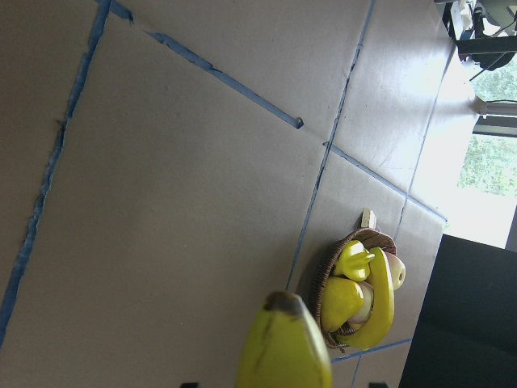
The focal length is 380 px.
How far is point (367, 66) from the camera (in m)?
0.649
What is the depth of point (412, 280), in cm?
107.3
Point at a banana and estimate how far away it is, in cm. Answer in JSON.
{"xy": [284, 355], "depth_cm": 15.0}
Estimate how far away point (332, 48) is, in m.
0.565
